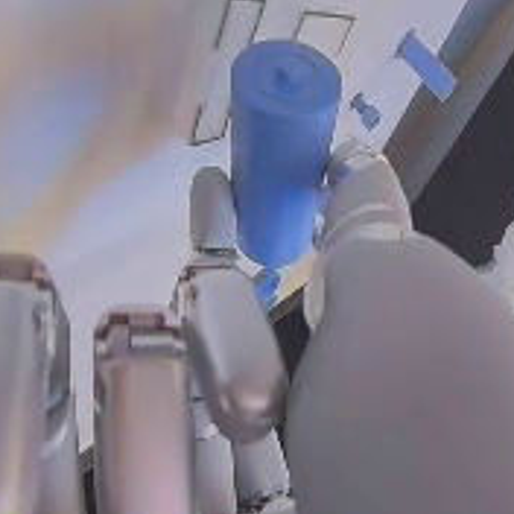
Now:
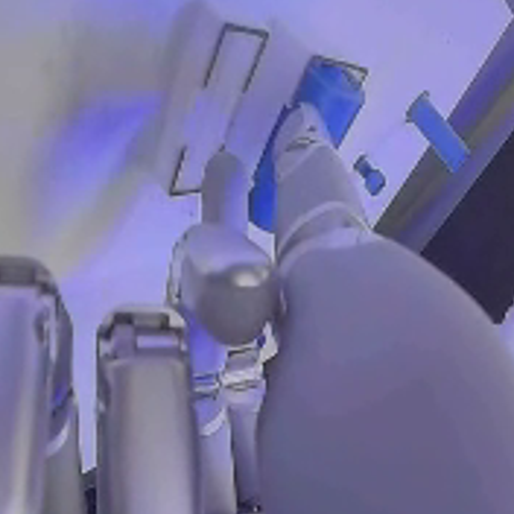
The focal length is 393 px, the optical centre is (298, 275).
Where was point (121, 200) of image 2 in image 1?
[149, 154]
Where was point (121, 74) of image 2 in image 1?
[146, 48]
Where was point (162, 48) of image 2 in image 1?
[178, 22]
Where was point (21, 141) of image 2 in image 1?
[68, 113]
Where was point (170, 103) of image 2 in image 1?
[188, 67]
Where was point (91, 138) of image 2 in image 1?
[124, 104]
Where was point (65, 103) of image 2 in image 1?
[103, 77]
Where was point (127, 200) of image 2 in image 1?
[154, 153]
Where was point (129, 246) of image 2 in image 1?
[157, 194]
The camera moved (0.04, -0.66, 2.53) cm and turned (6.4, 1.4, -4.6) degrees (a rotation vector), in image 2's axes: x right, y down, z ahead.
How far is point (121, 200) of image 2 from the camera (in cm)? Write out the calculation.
In image 1: (149, 154)
Lens distortion: too large to triangulate
Depth: about 13.3 cm
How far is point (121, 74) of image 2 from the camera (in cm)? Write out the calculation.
In image 1: (146, 48)
Lens distortion: too large to triangulate
Depth: about 10.0 cm
